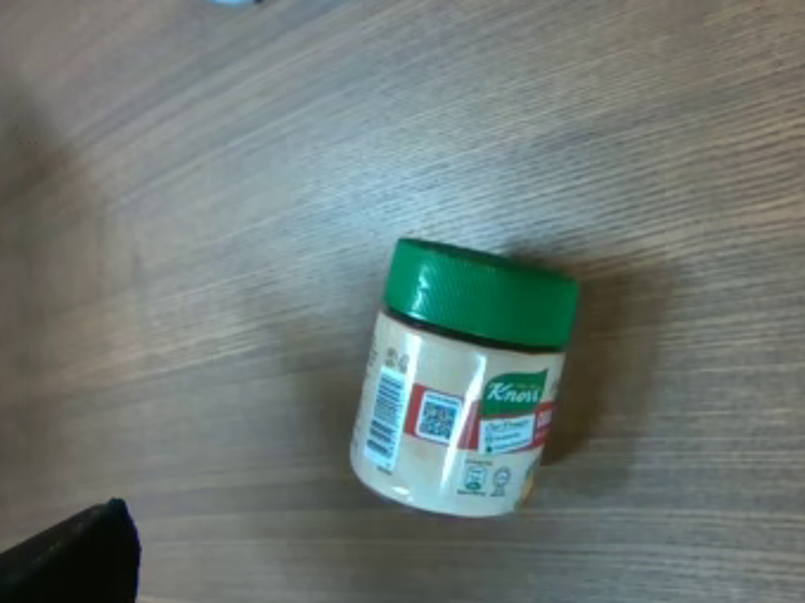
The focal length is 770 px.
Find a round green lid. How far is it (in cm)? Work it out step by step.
Location: (479, 294)
Edges: (389, 273), (573, 316)
Span in the image = √((573 − 389)² + (316 − 273)²) = 189 px
Real span ≈ 6.2 cm
Distance = focal length × real span ÷ span in the image = 770 × 6.2 ÷ 189 = 25.3 cm
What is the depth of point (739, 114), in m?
0.260
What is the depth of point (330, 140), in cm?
36.4
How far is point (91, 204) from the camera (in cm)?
47.3
